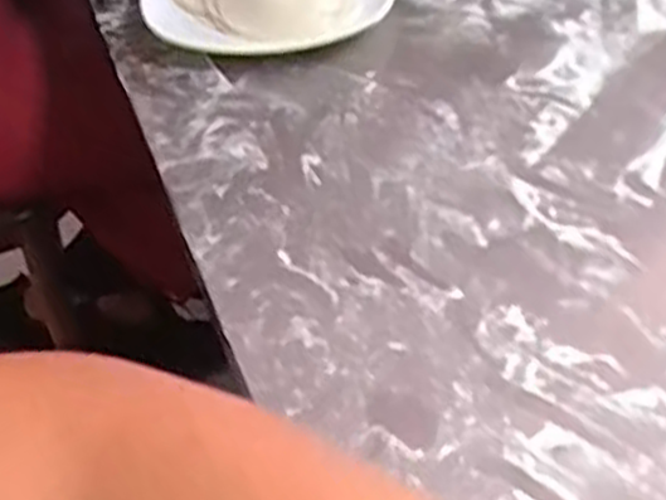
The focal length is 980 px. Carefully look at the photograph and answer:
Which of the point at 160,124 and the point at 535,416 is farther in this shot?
the point at 160,124

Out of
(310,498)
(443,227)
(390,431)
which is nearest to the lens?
(310,498)

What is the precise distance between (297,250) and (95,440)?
29.4cm

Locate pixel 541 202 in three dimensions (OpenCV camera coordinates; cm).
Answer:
(11.3, -2.6, 52.6)

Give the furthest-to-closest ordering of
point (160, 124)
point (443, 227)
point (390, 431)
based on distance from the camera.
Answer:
point (160, 124), point (443, 227), point (390, 431)

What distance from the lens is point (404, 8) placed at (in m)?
0.647

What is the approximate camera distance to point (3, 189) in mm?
918

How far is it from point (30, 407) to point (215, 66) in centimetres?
41.0

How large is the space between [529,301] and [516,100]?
15.7 centimetres

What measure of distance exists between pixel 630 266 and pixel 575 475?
125 mm

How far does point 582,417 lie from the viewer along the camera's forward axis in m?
0.438

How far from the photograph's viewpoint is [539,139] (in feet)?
1.838

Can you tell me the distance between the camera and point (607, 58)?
0.611 meters

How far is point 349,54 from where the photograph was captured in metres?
0.618

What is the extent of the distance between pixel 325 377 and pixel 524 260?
121mm

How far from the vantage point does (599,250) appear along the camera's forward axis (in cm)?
50.4

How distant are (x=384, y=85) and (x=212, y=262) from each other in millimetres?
168

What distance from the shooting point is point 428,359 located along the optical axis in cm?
46.1

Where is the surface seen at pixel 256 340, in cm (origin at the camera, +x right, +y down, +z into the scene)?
(-3.7, 4.3, 47.4)

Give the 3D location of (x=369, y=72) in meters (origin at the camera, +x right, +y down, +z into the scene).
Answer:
(0.023, -0.112, 0.605)

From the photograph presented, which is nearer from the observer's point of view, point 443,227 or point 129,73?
point 443,227

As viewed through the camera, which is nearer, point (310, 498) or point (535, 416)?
point (310, 498)

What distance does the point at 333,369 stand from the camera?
18.23 inches
